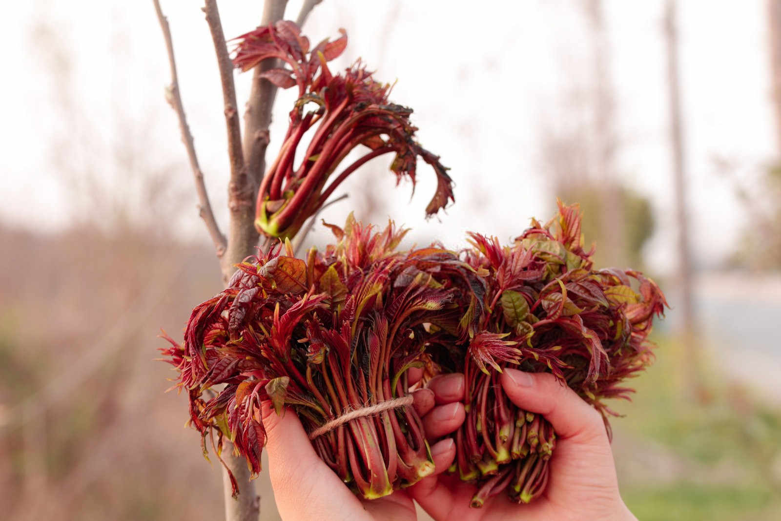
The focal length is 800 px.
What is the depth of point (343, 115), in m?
0.449
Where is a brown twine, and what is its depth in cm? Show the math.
Location: (361, 414)
Endpoints: (309, 433), (412, 396)
Apparent span = √((412 − 309)² + (433 − 396)²) = 109 px
Actual span ≈ 5.7 cm
Depth = focal length × actual span ÷ apparent span = 800 × 5.7 ÷ 109 = 41.8 cm
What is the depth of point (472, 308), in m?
0.432
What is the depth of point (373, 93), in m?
0.446
